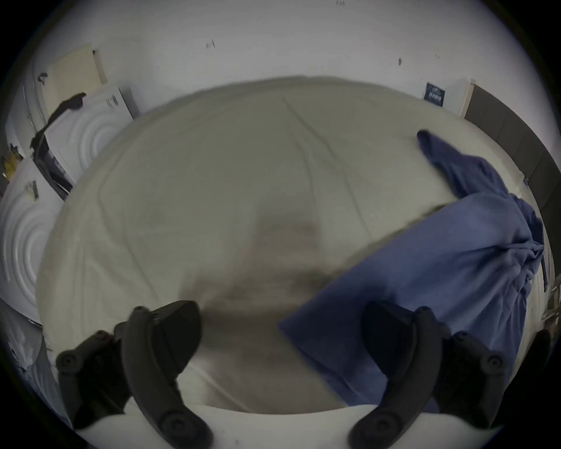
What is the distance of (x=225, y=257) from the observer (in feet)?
0.361

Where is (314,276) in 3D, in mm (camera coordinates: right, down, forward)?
(21, 32, 98)

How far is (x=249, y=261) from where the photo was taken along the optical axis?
0.107 metres

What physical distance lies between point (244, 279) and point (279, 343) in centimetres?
4.5

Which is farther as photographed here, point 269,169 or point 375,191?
point 269,169

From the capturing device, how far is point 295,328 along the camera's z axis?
0.270ft

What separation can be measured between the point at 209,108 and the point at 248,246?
1.302 ft

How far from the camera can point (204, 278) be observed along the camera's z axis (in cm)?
10.2

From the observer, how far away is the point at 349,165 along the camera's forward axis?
15.1 cm

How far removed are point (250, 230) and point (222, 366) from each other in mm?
94

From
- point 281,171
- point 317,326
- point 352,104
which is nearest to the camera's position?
point 317,326

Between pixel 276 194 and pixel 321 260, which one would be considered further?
pixel 276 194

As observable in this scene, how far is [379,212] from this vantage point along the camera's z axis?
0.119 meters

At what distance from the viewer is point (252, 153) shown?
17.5cm

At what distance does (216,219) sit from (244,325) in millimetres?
84

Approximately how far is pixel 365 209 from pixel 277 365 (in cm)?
12.6

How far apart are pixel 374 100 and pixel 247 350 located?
20.74 inches

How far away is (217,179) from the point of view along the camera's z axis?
156 mm

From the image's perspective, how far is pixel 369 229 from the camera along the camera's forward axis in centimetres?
11.2

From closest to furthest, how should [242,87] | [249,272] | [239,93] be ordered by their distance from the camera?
[249,272] → [239,93] → [242,87]

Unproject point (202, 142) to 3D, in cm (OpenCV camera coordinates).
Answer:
(-11.5, -12.2, 20.8)

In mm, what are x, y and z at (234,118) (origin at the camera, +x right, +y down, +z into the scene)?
(-82, -187, 246)

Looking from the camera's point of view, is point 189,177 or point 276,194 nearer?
point 276,194
